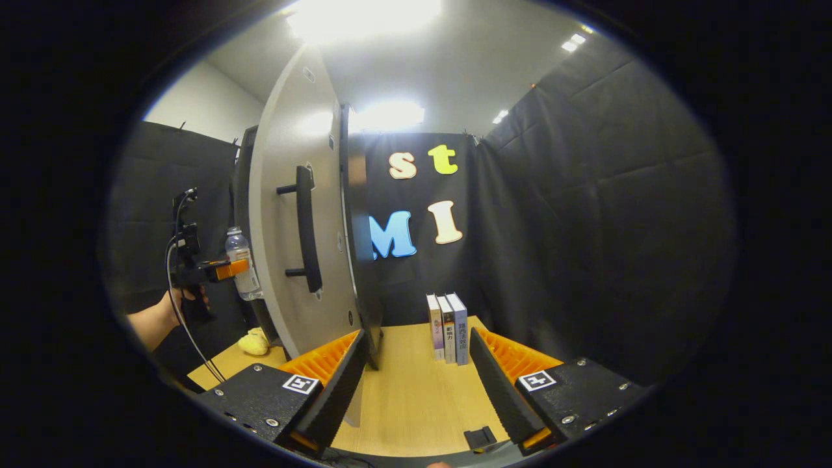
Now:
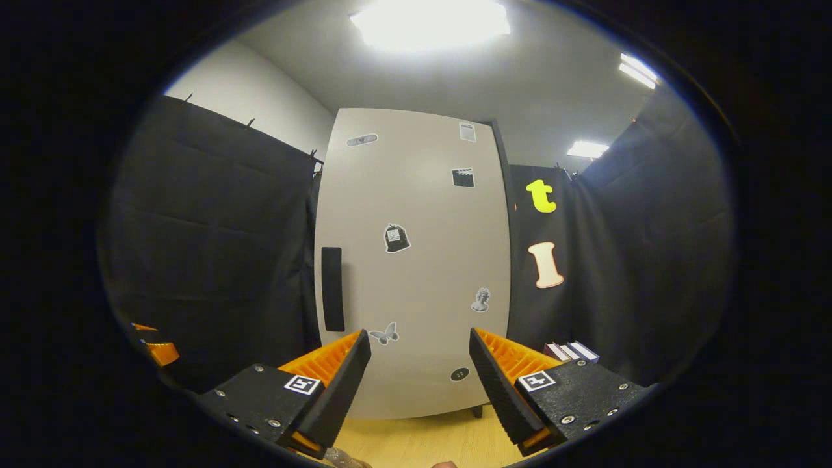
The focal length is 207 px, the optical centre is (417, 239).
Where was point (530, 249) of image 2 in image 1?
[430, 208]
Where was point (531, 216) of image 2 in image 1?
[431, 178]
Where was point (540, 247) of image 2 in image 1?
[439, 206]
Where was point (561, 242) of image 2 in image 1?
[462, 200]
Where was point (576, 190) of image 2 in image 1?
[479, 153]
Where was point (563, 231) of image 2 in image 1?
[464, 190]
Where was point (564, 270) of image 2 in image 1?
[463, 226]
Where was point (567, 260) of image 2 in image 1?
[467, 217]
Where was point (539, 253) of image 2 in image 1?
[438, 211]
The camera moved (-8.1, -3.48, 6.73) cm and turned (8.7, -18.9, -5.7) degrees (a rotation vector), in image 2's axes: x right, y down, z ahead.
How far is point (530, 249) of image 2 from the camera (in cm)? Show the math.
Same point in image 1: (430, 208)
Lens distortion: too large to triangulate
Estimated depth ≈ 59.0 cm
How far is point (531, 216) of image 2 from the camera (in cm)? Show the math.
Same point in image 1: (431, 178)
Lens distortion: too large to triangulate
Estimated depth ≈ 63.8 cm
